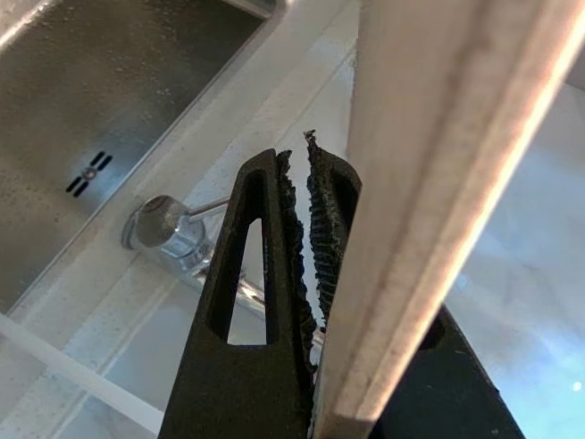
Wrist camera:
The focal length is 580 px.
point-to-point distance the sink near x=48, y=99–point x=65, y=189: 10.0 centimetres
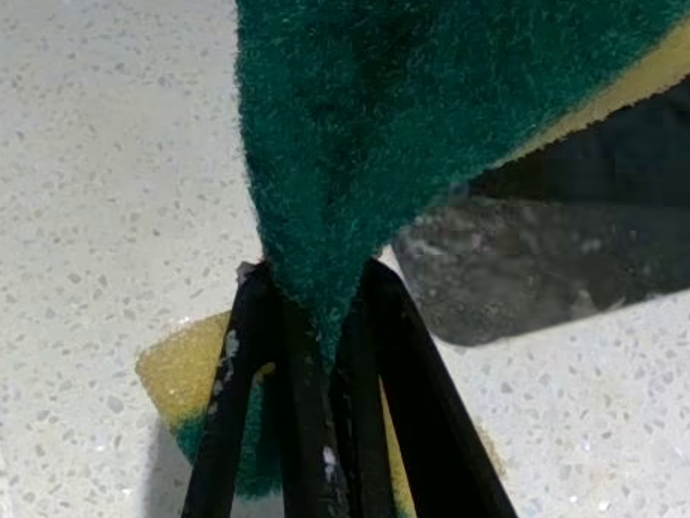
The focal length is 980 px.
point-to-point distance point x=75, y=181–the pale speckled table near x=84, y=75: 5.4 centimetres
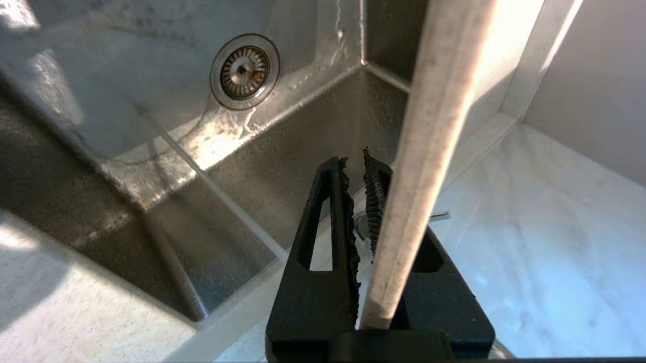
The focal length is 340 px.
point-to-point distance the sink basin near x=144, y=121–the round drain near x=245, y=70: 15.7 centimetres
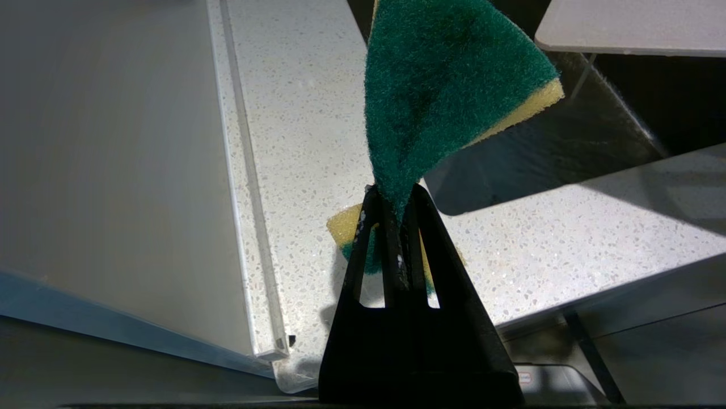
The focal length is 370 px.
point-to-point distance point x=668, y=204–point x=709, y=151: 8.5 centimetres
